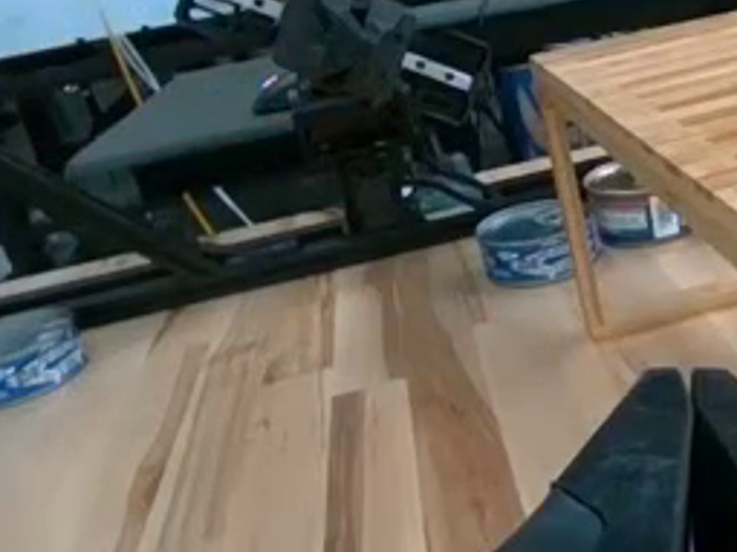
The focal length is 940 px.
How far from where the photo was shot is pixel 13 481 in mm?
584

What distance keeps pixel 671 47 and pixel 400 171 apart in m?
0.358

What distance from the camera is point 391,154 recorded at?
758 mm

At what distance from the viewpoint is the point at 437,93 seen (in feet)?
2.021

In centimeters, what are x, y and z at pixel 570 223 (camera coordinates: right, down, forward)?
(11.3, -2.9, 52.0)

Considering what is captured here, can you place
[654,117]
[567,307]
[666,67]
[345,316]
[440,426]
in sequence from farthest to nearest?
[345,316], [567,307], [440,426], [666,67], [654,117]

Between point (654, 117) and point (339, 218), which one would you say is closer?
point (654, 117)

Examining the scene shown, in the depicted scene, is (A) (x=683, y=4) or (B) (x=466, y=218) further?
(A) (x=683, y=4)

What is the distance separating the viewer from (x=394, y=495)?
457 mm

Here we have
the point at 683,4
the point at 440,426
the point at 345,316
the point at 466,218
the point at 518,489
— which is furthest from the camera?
the point at 683,4

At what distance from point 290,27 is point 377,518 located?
287 mm

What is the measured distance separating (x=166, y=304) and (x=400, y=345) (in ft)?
0.825

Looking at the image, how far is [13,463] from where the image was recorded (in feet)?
1.983

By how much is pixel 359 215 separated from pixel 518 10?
0.398 metres

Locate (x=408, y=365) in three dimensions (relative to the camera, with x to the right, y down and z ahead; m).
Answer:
(0.026, 0.054, 0.582)

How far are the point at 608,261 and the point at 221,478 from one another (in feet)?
0.973

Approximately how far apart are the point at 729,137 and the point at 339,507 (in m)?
0.270

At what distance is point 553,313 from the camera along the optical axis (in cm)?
59.6

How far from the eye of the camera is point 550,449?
1.485ft

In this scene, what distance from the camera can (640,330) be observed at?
1.776 ft

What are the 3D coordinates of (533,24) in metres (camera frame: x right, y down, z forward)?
(0.184, -0.284, 1.040)

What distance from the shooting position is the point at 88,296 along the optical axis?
31.93 inches

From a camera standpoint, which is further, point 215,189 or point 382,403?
point 215,189
